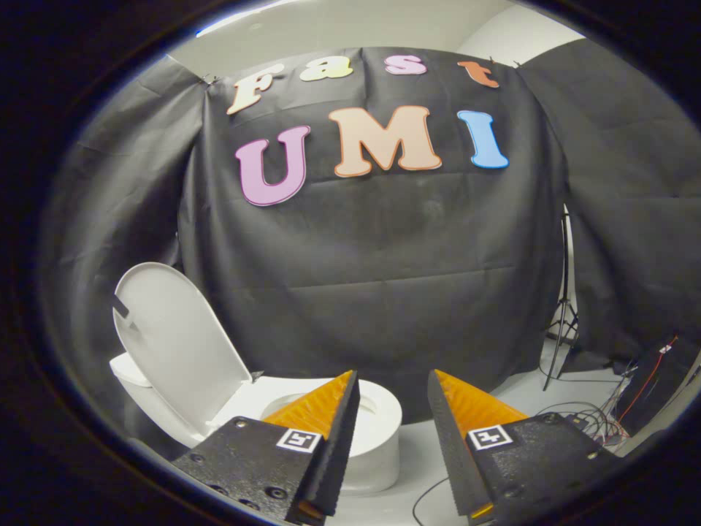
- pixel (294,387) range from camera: 21.7 in
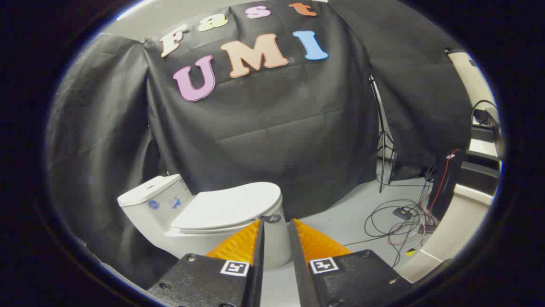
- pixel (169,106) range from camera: 29.7 in
